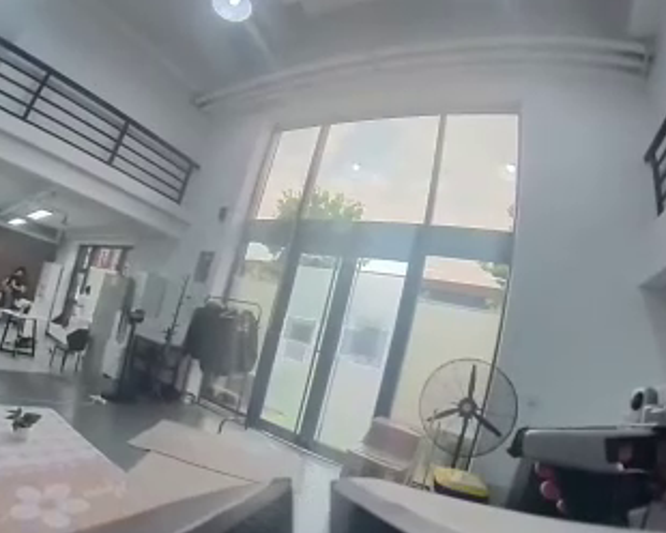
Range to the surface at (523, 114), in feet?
11.1 feet
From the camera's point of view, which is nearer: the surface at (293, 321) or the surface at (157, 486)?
the surface at (157, 486)
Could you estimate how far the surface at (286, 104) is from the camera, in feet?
16.4 feet
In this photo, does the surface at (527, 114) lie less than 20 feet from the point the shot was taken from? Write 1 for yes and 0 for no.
1
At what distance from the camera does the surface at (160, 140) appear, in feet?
14.6 feet
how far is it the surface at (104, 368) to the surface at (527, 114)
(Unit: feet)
21.3 feet
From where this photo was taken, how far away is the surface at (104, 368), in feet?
13.0 feet
